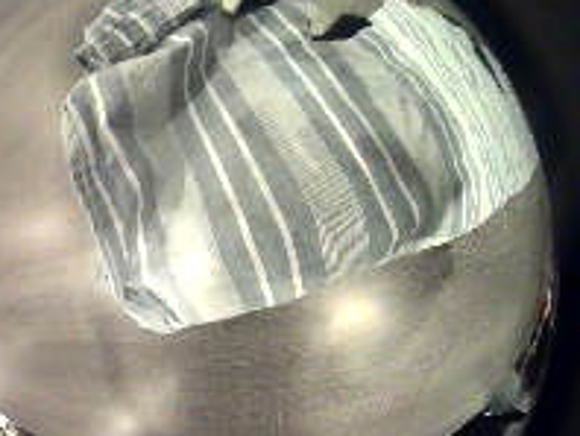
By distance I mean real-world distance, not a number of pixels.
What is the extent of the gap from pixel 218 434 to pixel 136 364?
0.096 metres

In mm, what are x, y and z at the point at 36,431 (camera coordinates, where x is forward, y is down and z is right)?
(64, 335, -333)

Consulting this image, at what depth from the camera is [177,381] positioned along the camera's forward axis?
0.113 m

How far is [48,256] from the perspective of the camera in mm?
88

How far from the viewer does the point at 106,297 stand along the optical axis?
0.329ft

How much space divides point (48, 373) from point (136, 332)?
14.4cm

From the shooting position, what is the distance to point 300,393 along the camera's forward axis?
132 millimetres

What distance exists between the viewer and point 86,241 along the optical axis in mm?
96

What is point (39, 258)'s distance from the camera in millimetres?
86

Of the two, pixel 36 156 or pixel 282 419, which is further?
pixel 282 419

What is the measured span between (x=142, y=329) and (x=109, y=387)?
0.081 meters

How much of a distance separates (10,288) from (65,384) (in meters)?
0.117

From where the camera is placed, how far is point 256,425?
12.8 centimetres

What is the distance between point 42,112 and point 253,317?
0.687ft

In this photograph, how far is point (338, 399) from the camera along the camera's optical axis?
0.138 metres

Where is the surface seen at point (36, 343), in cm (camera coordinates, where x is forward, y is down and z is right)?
(8.1, 11.3, -21.6)

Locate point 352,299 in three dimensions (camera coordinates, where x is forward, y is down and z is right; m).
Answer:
(0.133, 0.045, 0.040)

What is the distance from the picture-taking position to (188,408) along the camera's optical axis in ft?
0.380

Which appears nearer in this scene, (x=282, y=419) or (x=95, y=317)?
(x=95, y=317)

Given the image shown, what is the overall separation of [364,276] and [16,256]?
0.262m
